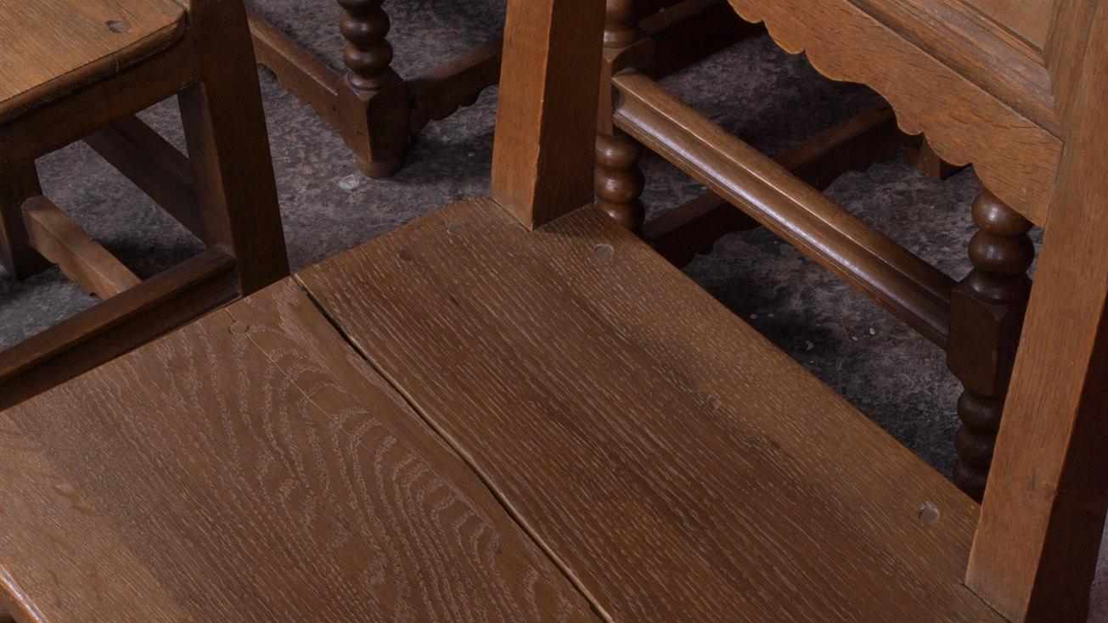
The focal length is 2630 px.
Q: Which would the camera see as farther away: the oak seat plank near (x=683, y=484) or the turned wooden leg near (x=987, y=333)?
A: The turned wooden leg.
Q: is the turned wooden leg near (x=987, y=333) over 0.057 m wide
(yes/no)
A: No.
